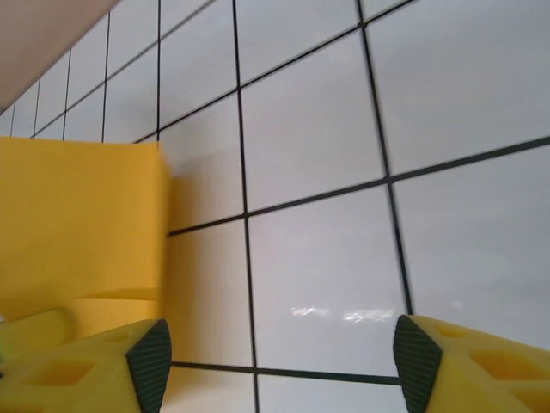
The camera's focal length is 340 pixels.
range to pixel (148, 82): 34 centimeters
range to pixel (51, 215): 21 centimeters
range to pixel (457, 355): 7 centimeters
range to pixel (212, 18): 29 centimeters
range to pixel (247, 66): 26 centimeters
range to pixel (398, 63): 19 centimeters
